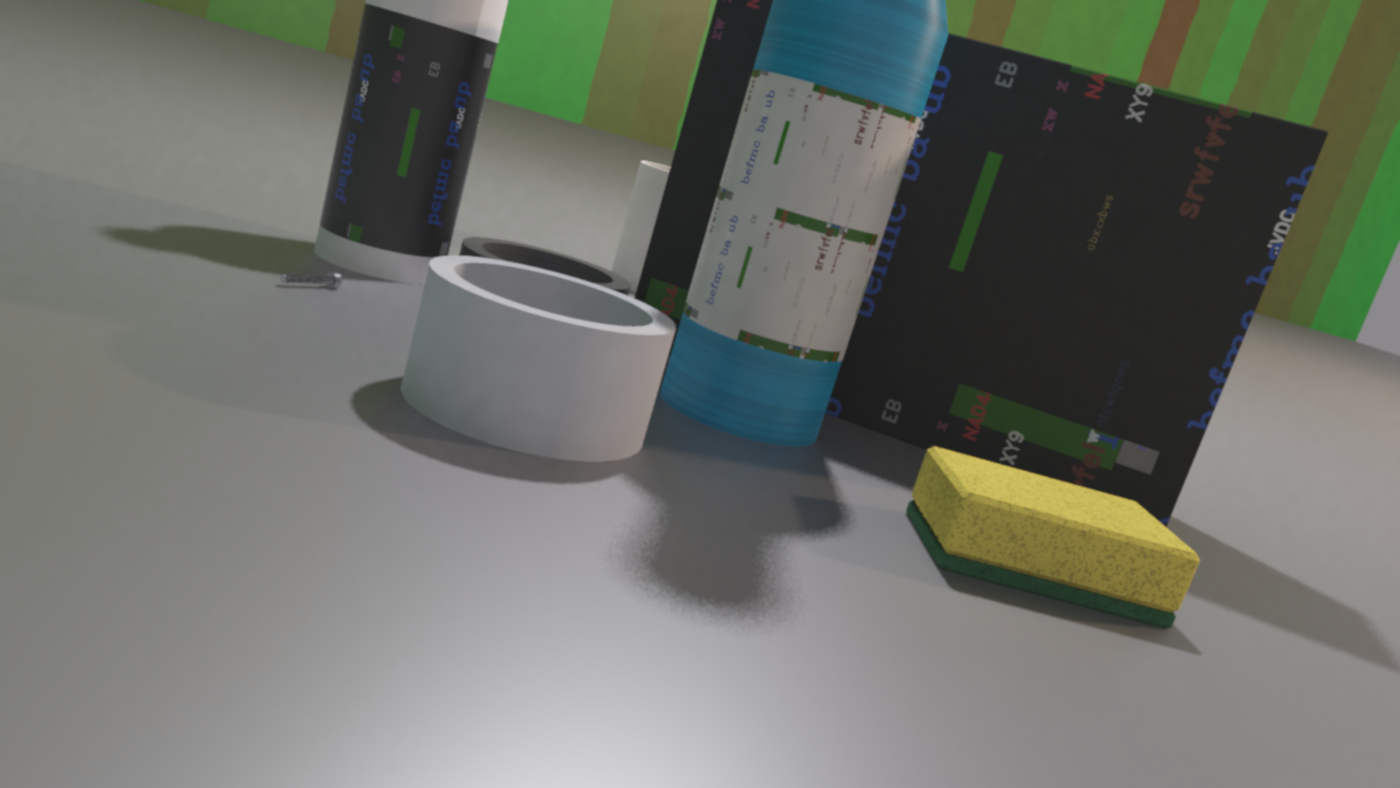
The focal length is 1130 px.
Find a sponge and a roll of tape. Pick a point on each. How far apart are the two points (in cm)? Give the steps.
Sponge: pixel (1049, 538), depth ≈ 39.2 cm
Roll of tape: pixel (535, 359), depth ≈ 37.9 cm
Gap in the image plane ≈ 18.8 cm
Depth gap = 39.2 - 37.9 = 1.3 cm
Total distance = √(gap in the image plane² + depth gap²) = √(18.8² + 1.3²) = 18.8 cm
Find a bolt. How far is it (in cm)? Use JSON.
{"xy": [328, 280], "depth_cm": 53.1}
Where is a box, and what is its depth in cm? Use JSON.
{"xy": [1033, 259], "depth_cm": 53.7}
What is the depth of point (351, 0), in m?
3.183
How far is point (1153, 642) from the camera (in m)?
0.385
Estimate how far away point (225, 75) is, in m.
1.511
